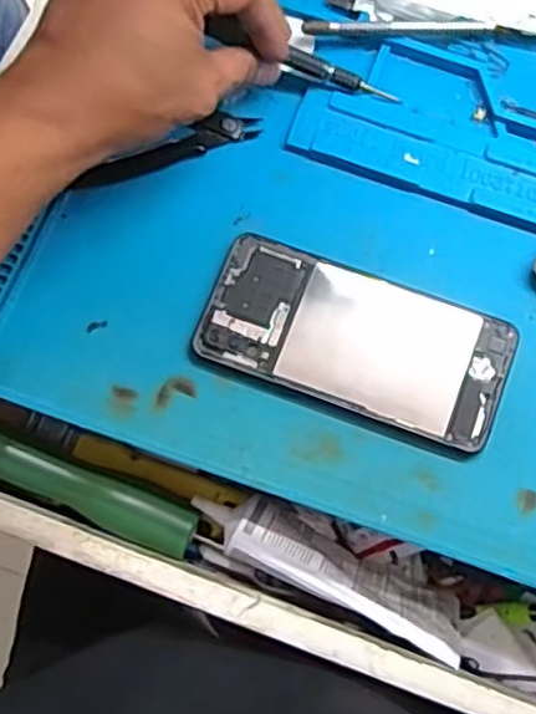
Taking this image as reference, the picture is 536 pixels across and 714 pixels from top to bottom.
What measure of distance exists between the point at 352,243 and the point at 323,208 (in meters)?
0.027

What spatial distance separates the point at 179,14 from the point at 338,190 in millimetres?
130

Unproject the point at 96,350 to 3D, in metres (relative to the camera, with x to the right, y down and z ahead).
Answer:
(-0.089, -0.004, 0.433)

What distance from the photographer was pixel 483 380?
1.321ft

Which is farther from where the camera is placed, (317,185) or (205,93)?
(317,185)

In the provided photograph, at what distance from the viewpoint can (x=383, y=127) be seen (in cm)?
44.6

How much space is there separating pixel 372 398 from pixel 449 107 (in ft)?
0.599

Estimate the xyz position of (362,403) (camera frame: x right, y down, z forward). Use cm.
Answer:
(5.1, 2.4, 40.3)

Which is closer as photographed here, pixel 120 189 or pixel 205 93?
pixel 205 93

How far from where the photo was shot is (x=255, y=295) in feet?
1.390

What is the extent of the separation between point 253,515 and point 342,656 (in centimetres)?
8.9

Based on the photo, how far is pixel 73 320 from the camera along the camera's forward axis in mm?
437

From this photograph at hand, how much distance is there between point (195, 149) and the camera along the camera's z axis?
1.505ft

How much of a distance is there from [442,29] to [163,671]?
38.5 cm

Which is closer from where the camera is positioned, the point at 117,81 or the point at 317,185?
the point at 117,81

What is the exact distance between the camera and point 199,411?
0.420 meters

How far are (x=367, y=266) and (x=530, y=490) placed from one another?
0.147 m

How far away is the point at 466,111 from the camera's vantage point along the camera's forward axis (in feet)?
1.471

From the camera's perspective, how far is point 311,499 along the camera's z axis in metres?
0.407

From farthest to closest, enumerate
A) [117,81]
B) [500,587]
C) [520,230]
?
[500,587]
[520,230]
[117,81]

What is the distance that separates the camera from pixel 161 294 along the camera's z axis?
1.438 ft

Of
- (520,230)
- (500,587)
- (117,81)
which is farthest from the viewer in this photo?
(500,587)

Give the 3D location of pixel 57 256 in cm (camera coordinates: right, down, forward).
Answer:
(-11.3, -5.5, 44.8)
